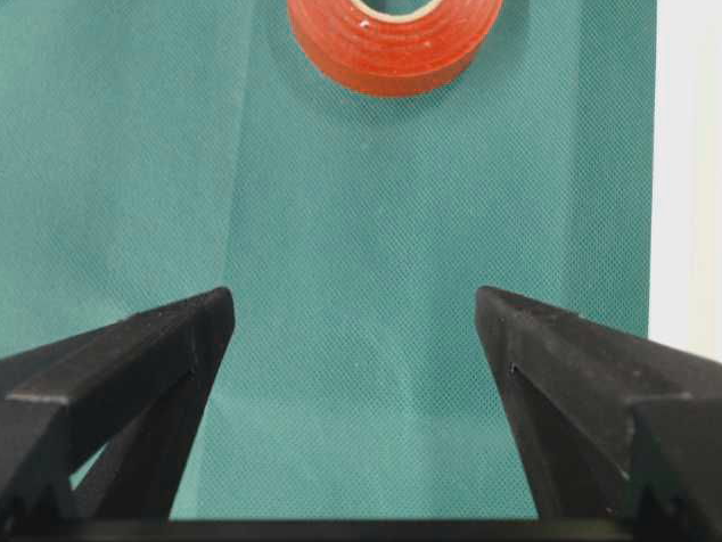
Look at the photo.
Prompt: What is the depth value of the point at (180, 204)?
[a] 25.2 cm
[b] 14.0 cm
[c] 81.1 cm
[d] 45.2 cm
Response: [a] 25.2 cm

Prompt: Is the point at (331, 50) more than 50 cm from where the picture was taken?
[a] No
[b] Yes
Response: [a] No

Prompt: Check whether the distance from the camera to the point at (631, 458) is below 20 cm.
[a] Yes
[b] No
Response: [a] Yes

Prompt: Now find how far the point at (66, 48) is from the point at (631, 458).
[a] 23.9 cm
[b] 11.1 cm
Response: [a] 23.9 cm

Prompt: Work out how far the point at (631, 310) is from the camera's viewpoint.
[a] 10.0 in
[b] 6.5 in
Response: [a] 10.0 in

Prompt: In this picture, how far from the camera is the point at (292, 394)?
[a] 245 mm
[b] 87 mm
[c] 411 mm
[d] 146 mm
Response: [a] 245 mm

